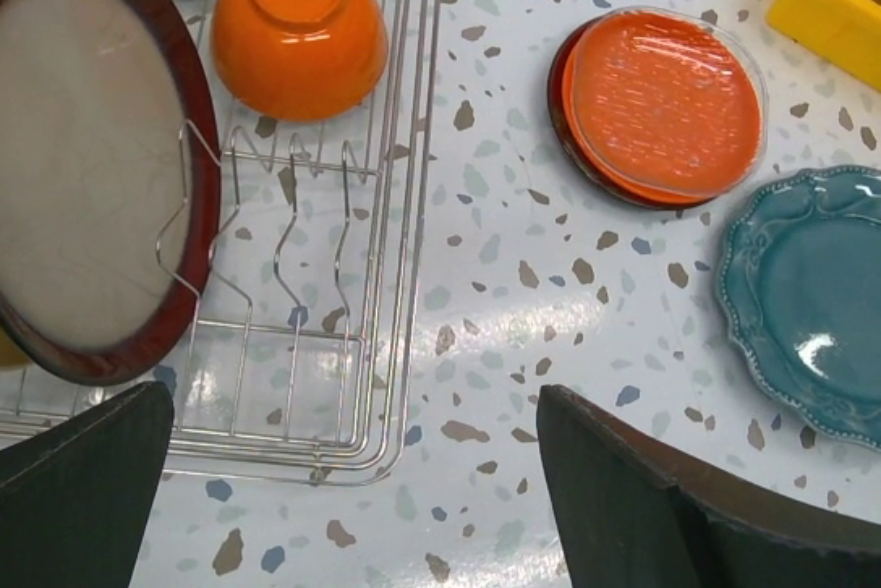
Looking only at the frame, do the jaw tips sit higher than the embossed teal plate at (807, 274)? No.
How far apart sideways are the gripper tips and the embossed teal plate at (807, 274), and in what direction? The arm's lateral step to align the jaws with the embossed teal plate at (807, 274) is 31.3 cm to the right.
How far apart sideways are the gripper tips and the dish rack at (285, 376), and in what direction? The arm's lateral step to align the jaws with the dish rack at (285, 376) is 5.4 cm to the left.
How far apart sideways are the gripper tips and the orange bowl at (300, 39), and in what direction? The arm's lateral step to align the jaws with the orange bowl at (300, 39) is 4.1 cm to the left.
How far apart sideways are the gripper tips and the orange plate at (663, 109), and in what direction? The arm's lateral step to align the jaws with the orange plate at (663, 109) is 21.0 cm to the right.
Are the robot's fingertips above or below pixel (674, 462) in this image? The robot's fingertips appear above pixel (674, 462) in the image.
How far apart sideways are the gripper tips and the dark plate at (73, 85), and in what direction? The arm's lateral step to align the jaws with the dark plate at (73, 85) is 12.9 cm to the left.
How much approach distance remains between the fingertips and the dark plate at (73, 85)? Only counting the approach direction, the dark plate at (73, 85) is forward of the fingertip plane by 17.3 cm.
